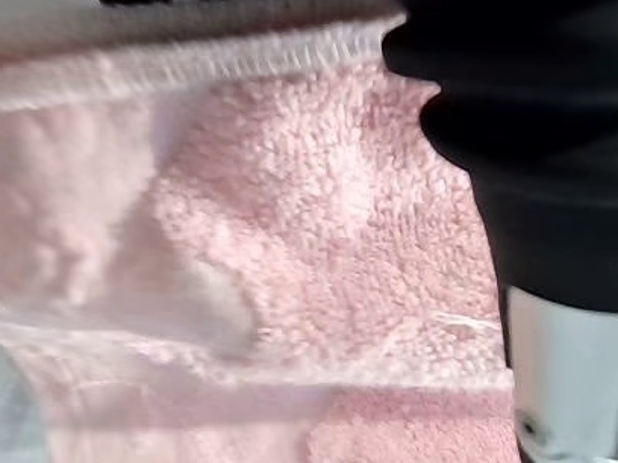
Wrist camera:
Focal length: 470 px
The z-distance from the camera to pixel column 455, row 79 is 6.1 cm.
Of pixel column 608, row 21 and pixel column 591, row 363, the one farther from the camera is pixel column 591, row 363.
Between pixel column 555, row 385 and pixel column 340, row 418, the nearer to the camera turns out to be pixel column 555, row 385.
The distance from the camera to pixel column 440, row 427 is 18.3 cm.
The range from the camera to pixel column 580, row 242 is 6.2 cm.
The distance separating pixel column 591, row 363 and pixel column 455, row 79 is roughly 4.8 cm.
